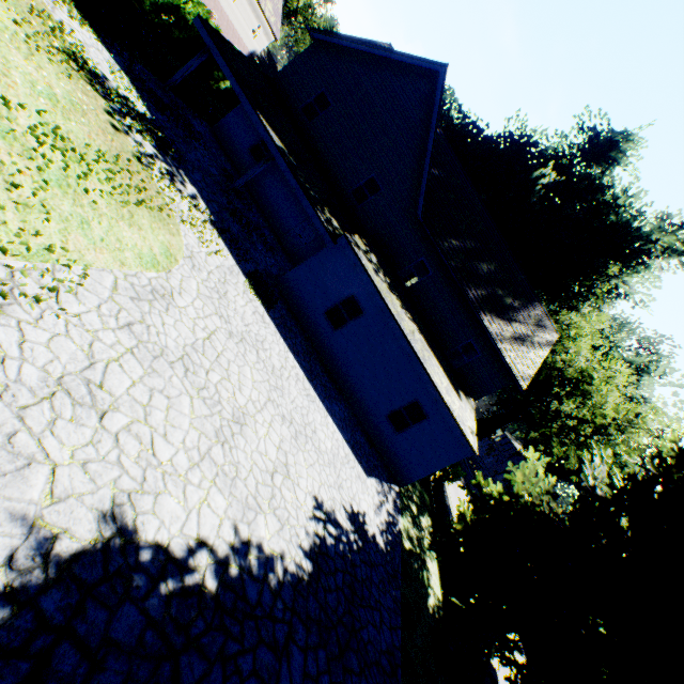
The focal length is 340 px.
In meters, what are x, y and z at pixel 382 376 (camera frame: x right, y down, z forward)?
(1.64, 1.42, 14.02)

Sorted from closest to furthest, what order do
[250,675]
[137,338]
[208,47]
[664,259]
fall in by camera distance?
1. [250,675]
2. [137,338]
3. [208,47]
4. [664,259]

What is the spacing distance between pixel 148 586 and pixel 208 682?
1.32 meters

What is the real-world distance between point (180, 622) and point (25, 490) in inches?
89.8

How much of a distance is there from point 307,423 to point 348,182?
44.6 ft

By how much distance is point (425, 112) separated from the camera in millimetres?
16922

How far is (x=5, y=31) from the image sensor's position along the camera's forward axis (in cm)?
698

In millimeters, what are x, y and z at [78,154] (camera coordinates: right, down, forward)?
(-5368, -3822, 6969)

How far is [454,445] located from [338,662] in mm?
9361

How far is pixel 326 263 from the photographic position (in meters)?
13.8

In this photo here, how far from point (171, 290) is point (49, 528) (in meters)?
5.00

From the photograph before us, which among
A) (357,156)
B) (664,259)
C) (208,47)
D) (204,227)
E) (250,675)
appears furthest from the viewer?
(664,259)

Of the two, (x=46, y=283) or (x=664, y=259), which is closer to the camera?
(x=46, y=283)

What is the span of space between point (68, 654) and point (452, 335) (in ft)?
57.6

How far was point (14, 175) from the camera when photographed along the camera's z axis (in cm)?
525

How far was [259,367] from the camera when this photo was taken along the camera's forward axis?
9.00 m

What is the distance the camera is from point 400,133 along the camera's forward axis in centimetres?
1723

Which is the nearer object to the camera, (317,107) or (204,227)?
(204,227)

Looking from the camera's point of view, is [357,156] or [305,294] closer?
[305,294]

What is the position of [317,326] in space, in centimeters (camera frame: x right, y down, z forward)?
(-100, -64, 1418)

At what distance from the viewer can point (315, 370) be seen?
1279cm

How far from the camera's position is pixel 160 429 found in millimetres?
5195

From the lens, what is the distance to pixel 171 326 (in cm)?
670
